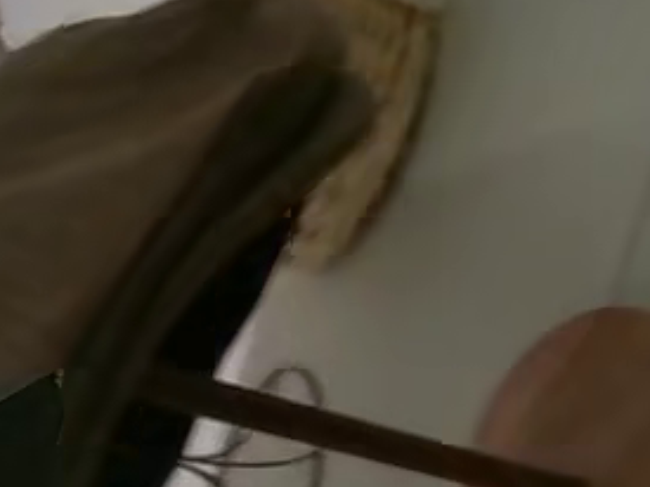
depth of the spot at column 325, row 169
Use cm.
Approx. 27.1 cm.

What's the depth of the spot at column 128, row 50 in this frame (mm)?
Approx. 259 mm.

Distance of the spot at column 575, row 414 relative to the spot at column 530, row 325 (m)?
Approx. 0.063 m.

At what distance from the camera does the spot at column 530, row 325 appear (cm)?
Approx. 40.5 cm.

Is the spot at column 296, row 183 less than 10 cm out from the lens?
No.

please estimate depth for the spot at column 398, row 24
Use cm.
Approx. 55.9 cm.

